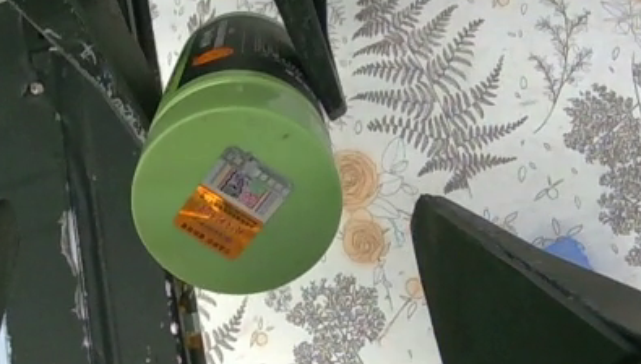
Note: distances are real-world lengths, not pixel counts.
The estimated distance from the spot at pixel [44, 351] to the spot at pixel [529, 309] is 433 millimetres.
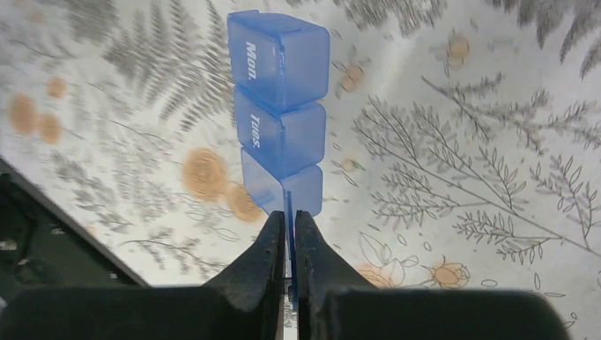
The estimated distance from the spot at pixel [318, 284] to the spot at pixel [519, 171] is 181 millimetres.
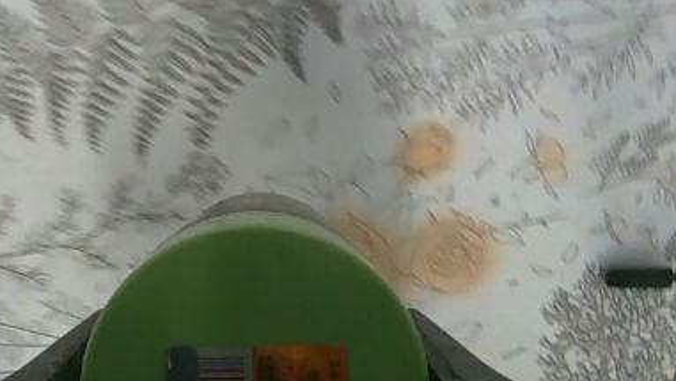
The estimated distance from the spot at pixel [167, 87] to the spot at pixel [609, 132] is 163 millimetres.
